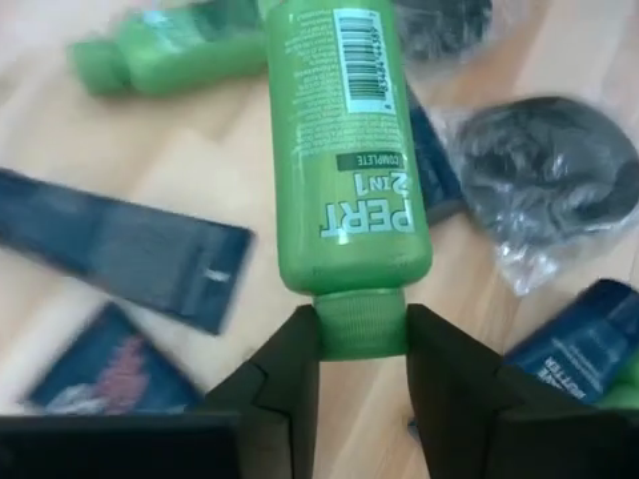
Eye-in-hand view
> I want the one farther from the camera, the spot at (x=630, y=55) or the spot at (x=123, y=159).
The spot at (x=630, y=55)
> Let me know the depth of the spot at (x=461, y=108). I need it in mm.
Approximately 220 mm
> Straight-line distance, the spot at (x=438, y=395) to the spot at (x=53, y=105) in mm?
Approximately 211 mm
